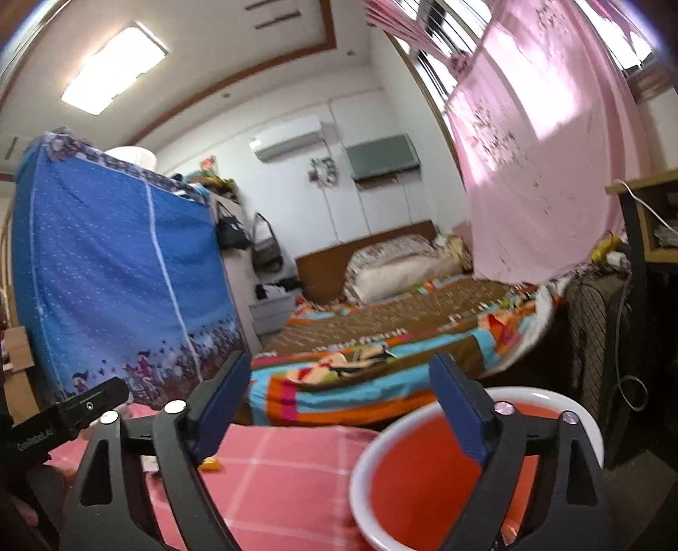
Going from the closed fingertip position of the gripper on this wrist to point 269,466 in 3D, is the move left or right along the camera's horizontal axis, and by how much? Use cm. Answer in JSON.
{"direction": "left", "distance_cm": 7.9}

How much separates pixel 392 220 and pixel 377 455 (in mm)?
2482

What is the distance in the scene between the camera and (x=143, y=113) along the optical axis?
2065mm

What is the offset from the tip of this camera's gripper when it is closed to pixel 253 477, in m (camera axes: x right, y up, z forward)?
(-0.093, -0.179, 0.090)

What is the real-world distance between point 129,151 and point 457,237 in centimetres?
243.3

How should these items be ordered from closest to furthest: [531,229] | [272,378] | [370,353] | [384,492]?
[384,492]
[272,378]
[370,353]
[531,229]

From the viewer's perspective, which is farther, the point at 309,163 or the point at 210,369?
the point at 309,163

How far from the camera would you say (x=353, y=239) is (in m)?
2.591

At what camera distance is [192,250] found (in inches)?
59.57

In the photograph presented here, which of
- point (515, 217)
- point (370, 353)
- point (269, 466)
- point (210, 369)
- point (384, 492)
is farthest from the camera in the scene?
point (210, 369)

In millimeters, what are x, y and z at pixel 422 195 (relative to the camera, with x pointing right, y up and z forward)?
(888, 906, 2483)

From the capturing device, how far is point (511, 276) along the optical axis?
45.46 inches

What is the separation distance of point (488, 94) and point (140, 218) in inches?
76.01

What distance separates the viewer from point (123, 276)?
886mm

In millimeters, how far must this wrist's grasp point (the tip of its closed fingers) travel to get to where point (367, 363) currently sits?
603

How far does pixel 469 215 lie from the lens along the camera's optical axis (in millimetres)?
1681

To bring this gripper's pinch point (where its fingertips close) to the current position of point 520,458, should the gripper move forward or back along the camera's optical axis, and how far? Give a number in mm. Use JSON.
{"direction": "back", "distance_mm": 83}

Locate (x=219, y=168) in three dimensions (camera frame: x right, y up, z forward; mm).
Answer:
(-1412, 1386, 2700)

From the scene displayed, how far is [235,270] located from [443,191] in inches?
76.76

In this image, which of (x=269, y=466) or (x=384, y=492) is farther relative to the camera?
(x=269, y=466)

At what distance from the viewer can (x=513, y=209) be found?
3.535 ft

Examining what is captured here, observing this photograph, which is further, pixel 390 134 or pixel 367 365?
pixel 390 134

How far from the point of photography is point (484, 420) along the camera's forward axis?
0.214 feet

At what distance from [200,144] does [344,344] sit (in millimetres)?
3196

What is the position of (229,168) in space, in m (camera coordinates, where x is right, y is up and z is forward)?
(-1.269, 1.349, 2.688)

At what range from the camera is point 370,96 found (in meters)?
2.474

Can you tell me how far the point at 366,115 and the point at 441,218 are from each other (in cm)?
144.6
